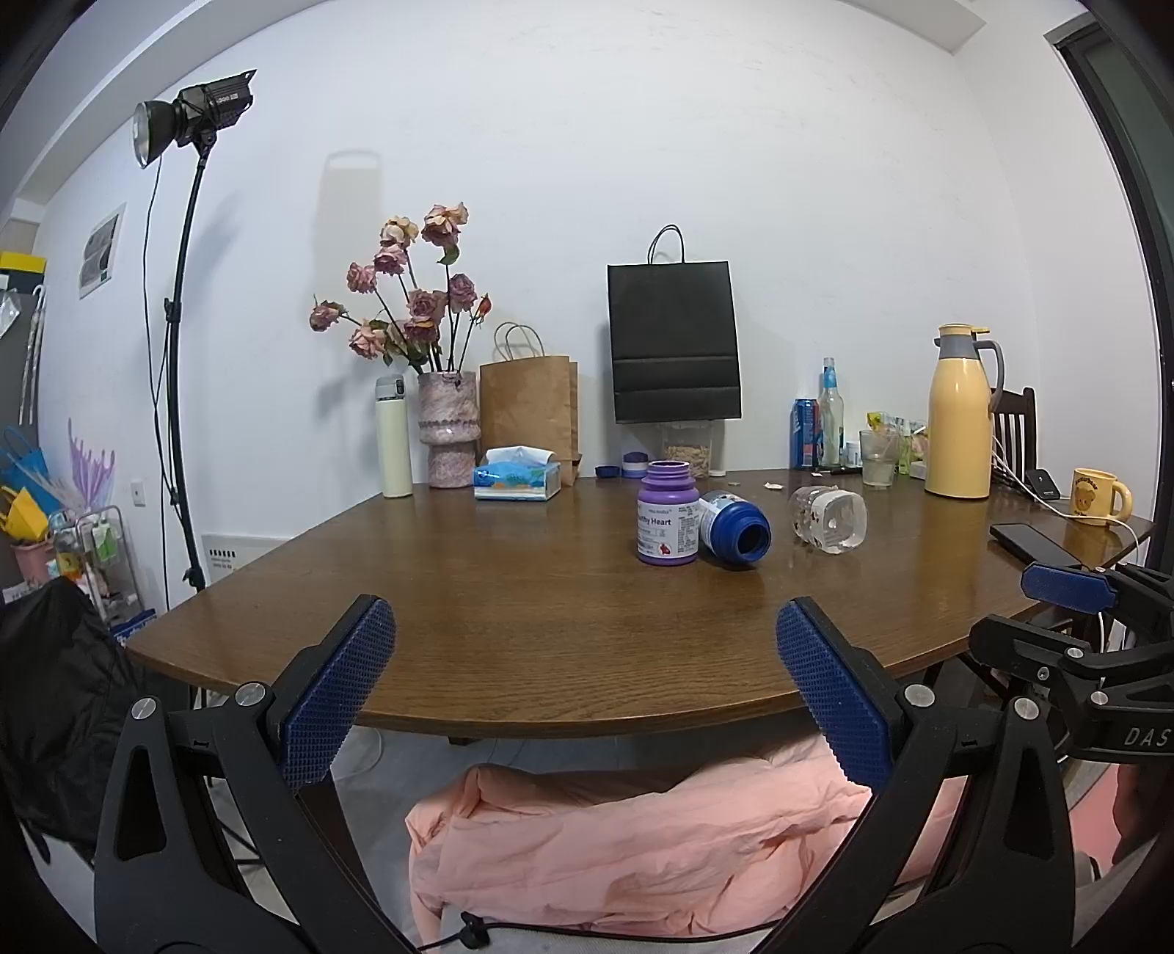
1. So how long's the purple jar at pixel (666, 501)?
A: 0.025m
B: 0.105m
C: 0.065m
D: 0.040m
B
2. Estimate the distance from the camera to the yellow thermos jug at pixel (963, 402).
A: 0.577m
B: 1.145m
A
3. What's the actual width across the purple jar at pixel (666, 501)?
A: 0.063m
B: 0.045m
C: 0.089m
A
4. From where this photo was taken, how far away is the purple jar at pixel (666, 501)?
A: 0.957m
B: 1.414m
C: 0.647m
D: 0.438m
D
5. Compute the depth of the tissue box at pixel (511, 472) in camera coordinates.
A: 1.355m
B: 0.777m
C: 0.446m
B
